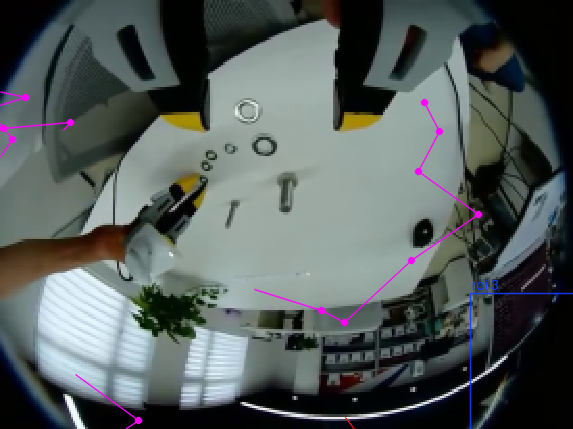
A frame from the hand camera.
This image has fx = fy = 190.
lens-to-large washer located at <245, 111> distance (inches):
9.1
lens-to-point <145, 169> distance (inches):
12.7
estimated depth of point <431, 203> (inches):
12.3
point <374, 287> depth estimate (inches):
27.7
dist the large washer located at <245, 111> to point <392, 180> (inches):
10.4
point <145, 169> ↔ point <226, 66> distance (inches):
10.7
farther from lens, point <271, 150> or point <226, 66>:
point <271, 150>
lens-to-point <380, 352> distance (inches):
104.0
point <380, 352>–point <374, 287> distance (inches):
144.3
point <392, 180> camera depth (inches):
11.3
